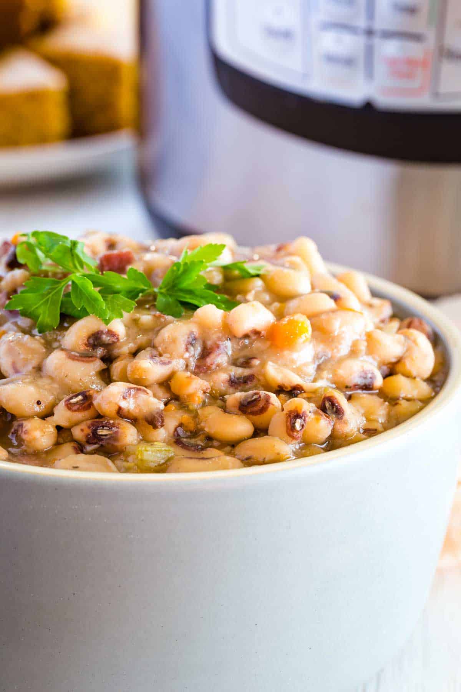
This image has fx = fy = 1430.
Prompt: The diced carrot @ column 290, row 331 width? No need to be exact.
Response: ~1cm

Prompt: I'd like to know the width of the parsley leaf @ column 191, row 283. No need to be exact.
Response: ~2cm

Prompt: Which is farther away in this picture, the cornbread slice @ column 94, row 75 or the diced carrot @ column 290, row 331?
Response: The cornbread slice

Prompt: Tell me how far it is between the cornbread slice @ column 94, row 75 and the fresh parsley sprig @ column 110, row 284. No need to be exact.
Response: ~39cm

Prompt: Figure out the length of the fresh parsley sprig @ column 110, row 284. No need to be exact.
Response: ~6cm

